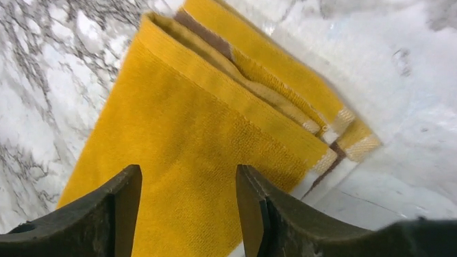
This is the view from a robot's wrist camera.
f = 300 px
**distance gripper fingertips→the towel at (197,118)? Use cm.**
3

